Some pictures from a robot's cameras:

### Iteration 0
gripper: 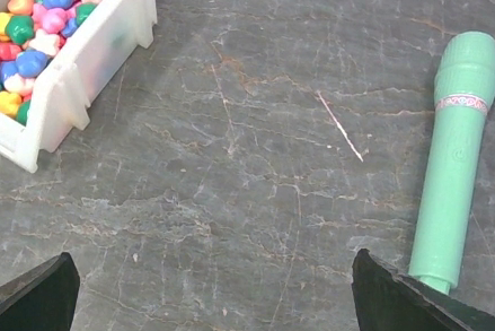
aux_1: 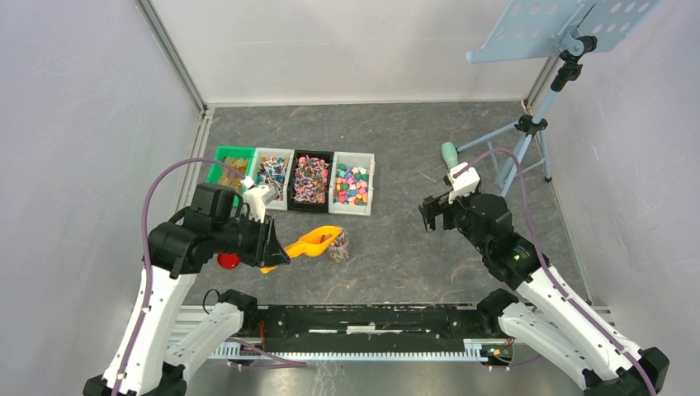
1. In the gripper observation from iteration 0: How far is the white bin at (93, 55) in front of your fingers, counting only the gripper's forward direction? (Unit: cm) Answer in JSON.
{"estimate_cm": 21.2}

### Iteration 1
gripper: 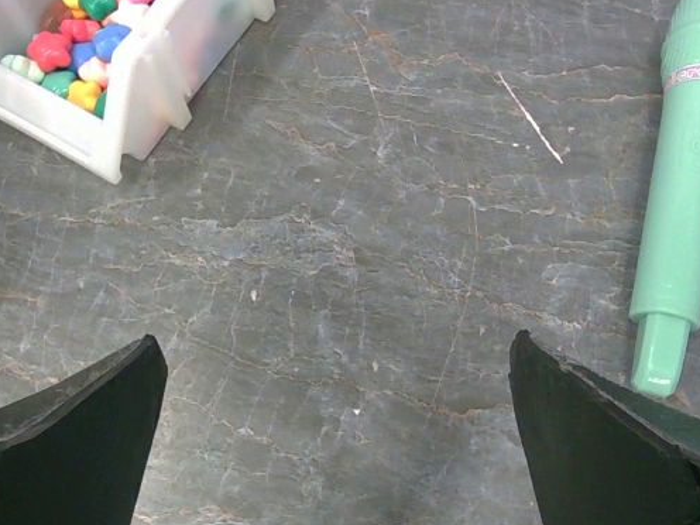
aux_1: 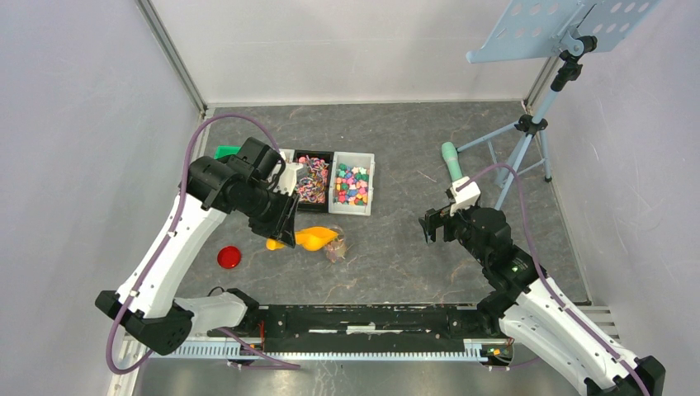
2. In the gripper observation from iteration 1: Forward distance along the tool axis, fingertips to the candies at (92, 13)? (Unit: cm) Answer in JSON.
{"estimate_cm": 26.1}
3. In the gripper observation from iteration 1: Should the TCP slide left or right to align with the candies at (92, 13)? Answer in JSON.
{"estimate": "left"}
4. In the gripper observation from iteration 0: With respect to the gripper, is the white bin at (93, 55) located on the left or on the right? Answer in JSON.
{"estimate": "left"}
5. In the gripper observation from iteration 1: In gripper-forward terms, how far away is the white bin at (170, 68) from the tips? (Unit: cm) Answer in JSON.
{"estimate_cm": 19.5}
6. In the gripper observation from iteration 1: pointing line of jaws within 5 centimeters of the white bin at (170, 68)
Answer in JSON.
{"estimate": false}
